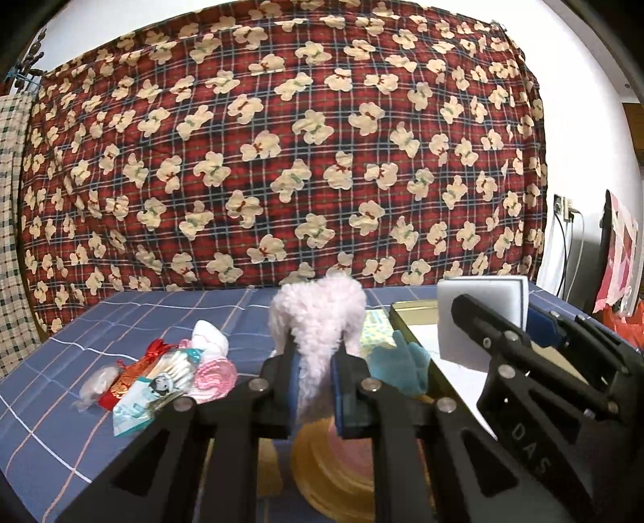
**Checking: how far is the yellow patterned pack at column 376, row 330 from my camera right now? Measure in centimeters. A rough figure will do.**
25

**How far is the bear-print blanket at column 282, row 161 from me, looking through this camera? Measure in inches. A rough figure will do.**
17

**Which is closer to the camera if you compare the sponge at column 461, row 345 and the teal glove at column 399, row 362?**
sponge

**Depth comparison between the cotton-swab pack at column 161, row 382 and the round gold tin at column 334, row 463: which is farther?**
cotton-swab pack

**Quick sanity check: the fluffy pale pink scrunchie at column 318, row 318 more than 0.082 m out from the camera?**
Yes.

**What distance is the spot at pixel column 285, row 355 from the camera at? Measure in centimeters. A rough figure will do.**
10

